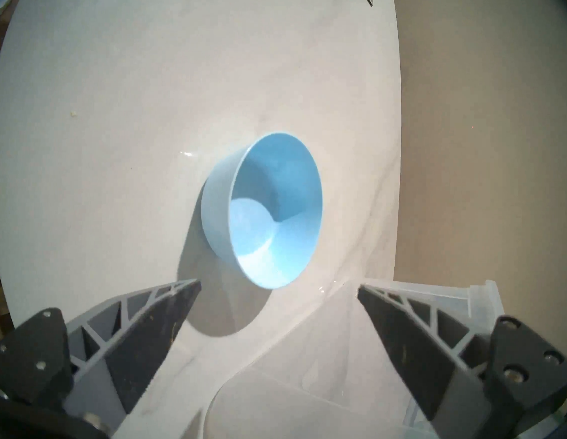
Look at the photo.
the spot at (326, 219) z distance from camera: 35.6 cm
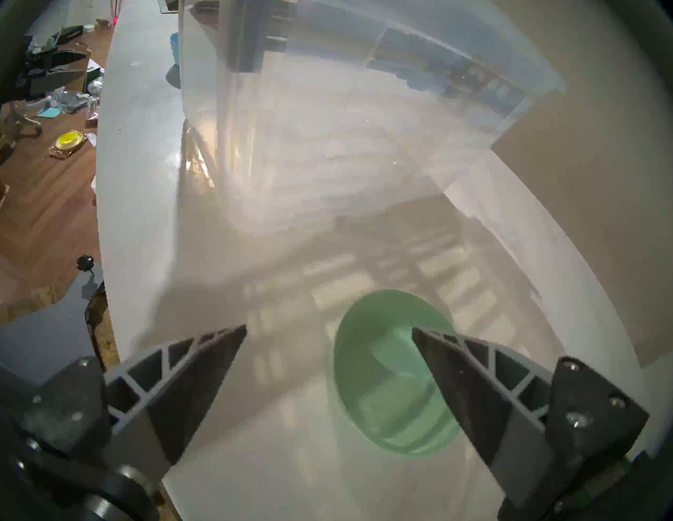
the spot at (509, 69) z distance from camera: 18.5 cm
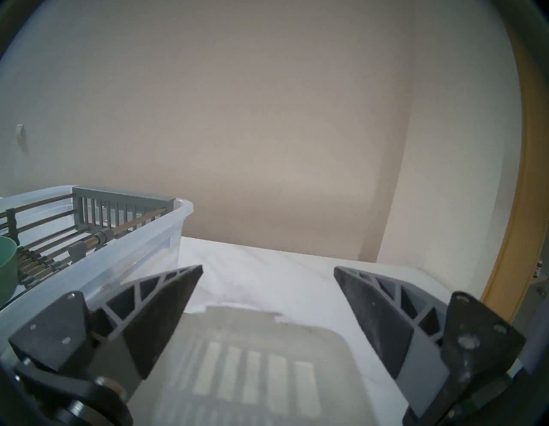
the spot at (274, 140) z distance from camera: 95.1 cm
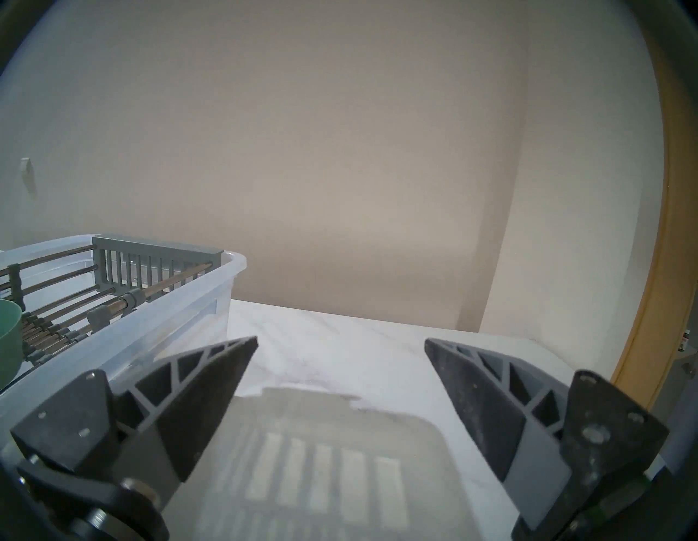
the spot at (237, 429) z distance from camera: 34.9 cm
